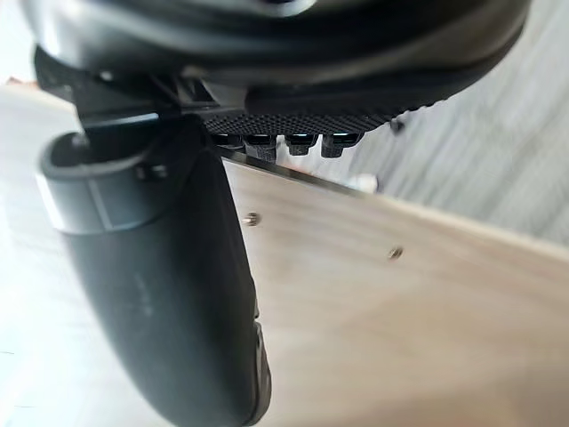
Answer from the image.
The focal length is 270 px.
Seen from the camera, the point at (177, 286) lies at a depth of 54 mm.
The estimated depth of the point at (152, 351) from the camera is 58 mm.
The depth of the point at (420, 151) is 1048 mm.
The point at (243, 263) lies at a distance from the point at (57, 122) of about 168 mm.
